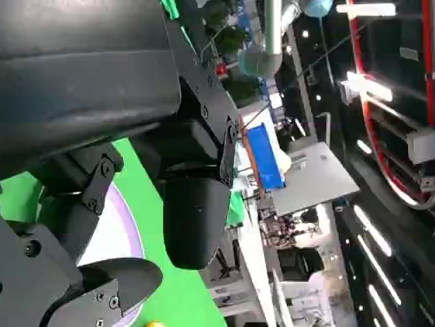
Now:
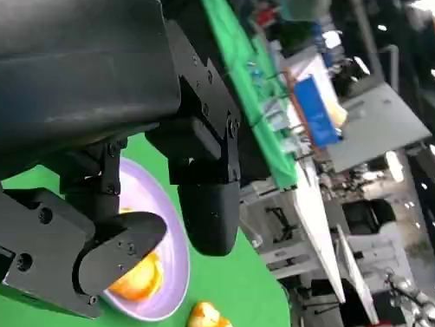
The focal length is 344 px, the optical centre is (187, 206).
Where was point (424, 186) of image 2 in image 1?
[347, 241]
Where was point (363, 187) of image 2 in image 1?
[296, 237]
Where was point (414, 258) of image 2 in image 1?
[336, 308]
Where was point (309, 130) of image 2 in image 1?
[258, 172]
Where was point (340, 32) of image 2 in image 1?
[282, 96]
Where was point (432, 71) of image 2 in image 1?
[358, 141]
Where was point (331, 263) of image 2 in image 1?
[267, 302]
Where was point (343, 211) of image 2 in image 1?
[278, 257]
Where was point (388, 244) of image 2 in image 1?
[315, 293]
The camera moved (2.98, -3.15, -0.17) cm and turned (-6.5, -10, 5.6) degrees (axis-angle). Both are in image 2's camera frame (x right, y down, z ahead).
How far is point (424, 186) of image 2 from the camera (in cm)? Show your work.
Same point in image 1: (347, 241)
Lens distortion: small
Without the rotation = (347, 241) rotated by (6.5, 10, -5.6) degrees = (428, 183)
Parallax in x = 428 - 424 = 4 px, too small to triangulate
Depth by eye ≈ 482.7 cm
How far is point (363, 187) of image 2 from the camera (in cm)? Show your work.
Same point in image 1: (296, 237)
Lens distortion: small
Without the rotation = (296, 237) rotated by (6.5, 10, -5.6) degrees = (367, 184)
Parallax in x = 367 - 363 = 4 px, too small to triangulate
Depth by eye ≈ 496.5 cm
